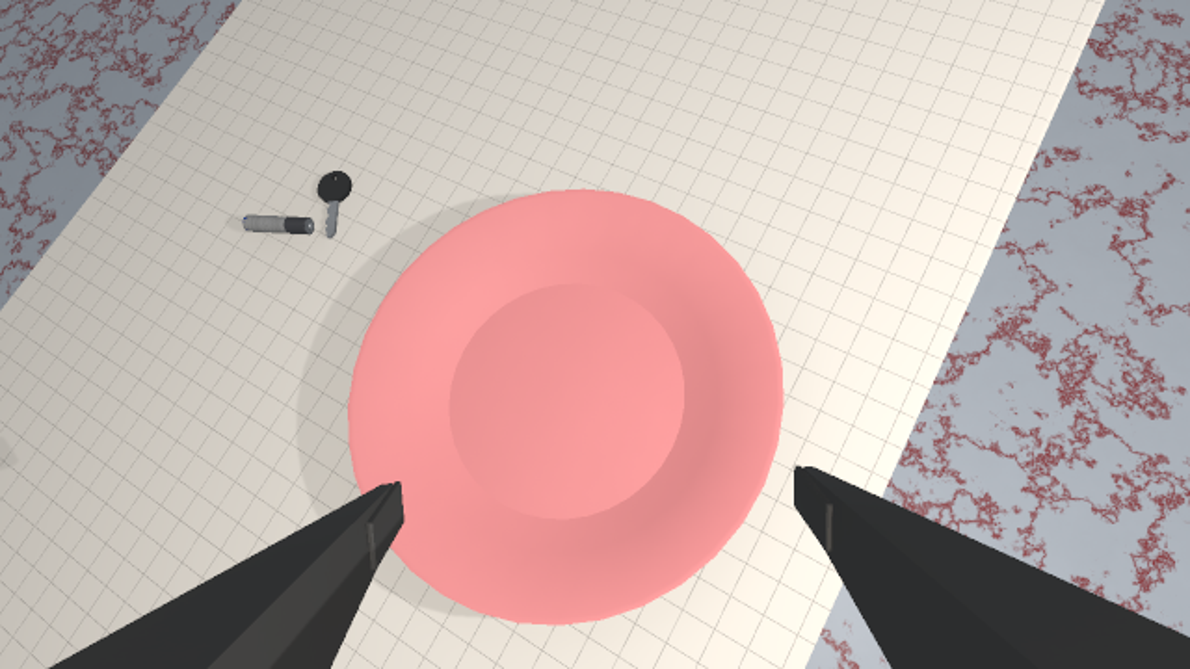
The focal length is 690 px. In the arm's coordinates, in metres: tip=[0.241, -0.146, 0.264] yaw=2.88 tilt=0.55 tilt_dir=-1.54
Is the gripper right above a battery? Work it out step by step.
Battery: pixel (277, 223)
Spot straight below the gripper: (669, 536)
Offset right in the picture ≈ -0.225 m
Offset up in the picture ≈ 0.196 m
Picture right, in the arm's axes = (cos(yaw), sin(yaw)) = (cos(2.88), sin(2.88)) = (-0.966, 0.259)
Picture up, in the arm's axes = (-sin(yaw), cos(yaw)) = (-0.259, -0.966)
Move = offset right * picture right + offset up * picture up = -0.225 * (-0.966, 0.259) + 0.196 * (-0.259, -0.966) = (0.167, -0.248) m
Goal = tip + move = (0.241, -0.146) + (0.167, -0.248) = (0.408, -0.394) m
Length of the move = sqrt(0.167^2 + (-0.248)^2) = 0.299 m
Lined up (within 0.02 m)? 0.299 >= 0.02, so no
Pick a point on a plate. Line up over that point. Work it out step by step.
Plate: pixel (568, 406)
Spot straight below the gripper: (669, 536)
Offset right in the picture ≈ -0.048 m
Offset up in the picture ≈ 0.068 m
Picture right, in the arm's axes = (cos(yaw), sin(yaw)) = (cos(2.88), sin(2.88)) = (-0.966, 0.259)
Picture up, in the arm's axes = (-sin(yaw), cos(yaw)) = (-0.259, -0.966)
Move = offset right * picture right + offset up * picture up = -0.048 * (-0.966, 0.259) + 0.068 * (-0.259, -0.966) = (0.029, -0.078) m
Goal = tip + move = (0.241, -0.146) + (0.029, -0.078) = (0.270, -0.224) m
Length of the move = sqrt(0.029^2 + (-0.078)^2) = 0.083 m
Lined up already (within 0.02 m)? 0.083 >= 0.02, so no
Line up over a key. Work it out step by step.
Key: pixel (333, 196)
Spot straight below the gripper: (669, 536)
Offset right in the picture ≈ -0.194 m
Offset up in the picture ≈ 0.215 m
Picture right, in the arm's axes = (cos(yaw), sin(yaw)) = (cos(2.88), sin(2.88)) = (-0.966, 0.259)
Picture up, in the arm's axes = (-sin(yaw), cos(yaw)) = (-0.259, -0.966)
Move = offset right * picture right + offset up * picture up = -0.194 * (-0.966, 0.259) + 0.215 * (-0.259, -0.966) = (0.132, -0.258) m
Goal = tip + move = (0.241, -0.146) + (0.132, -0.258) = (0.373, -0.404) m
Length of the move = sqrt(0.132^2 + (-0.258)^2) = 0.290 m
Lined up already (within 0.02 m)? 0.290 >= 0.02, so no
